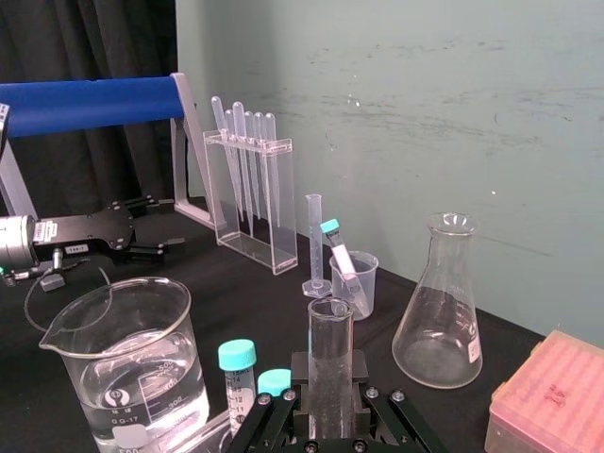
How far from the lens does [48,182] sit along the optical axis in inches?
42.71

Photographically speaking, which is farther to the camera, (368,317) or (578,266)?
(578,266)

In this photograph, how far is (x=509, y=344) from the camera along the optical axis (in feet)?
1.282

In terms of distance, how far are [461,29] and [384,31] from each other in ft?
0.534

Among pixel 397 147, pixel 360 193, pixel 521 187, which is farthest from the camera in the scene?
pixel 360 193

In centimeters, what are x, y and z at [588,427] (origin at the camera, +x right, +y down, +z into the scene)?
(18.8, 12.9, 24.5)

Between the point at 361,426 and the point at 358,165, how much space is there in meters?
0.798

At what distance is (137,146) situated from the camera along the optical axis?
95.5 cm

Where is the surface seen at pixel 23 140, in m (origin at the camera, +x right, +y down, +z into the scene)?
(-0.787, -0.258, 1.025)

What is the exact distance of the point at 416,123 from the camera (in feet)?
2.449

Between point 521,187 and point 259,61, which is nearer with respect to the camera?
point 521,187

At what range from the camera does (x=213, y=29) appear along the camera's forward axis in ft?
3.907

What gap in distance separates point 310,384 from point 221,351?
0.091m

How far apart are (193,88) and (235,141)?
39.22 inches

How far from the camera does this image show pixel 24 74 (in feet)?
3.276

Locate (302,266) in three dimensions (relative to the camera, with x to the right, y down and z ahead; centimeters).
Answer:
(-0.5, 5.2, 57.2)

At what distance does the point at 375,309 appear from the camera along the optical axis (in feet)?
1.524

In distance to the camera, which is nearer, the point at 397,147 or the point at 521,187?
the point at 521,187

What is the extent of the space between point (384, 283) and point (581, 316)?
0.380 meters

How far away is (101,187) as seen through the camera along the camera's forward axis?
108.1 cm

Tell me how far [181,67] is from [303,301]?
1281 millimetres

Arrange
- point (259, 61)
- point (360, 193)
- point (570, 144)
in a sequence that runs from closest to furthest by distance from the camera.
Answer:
1. point (570, 144)
2. point (360, 193)
3. point (259, 61)

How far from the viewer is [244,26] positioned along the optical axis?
1.065 metres
